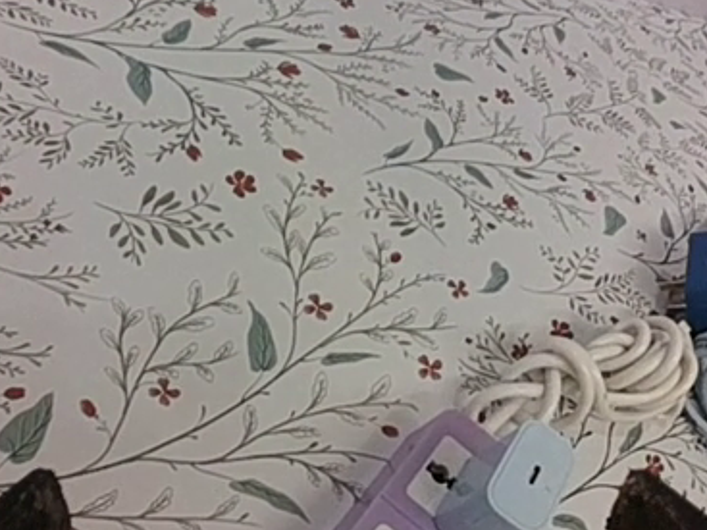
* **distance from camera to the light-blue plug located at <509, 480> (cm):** 22
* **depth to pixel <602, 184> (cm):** 46
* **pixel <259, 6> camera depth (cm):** 43
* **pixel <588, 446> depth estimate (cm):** 33
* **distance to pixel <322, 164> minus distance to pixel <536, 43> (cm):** -18
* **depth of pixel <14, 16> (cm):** 35
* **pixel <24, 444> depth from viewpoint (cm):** 23
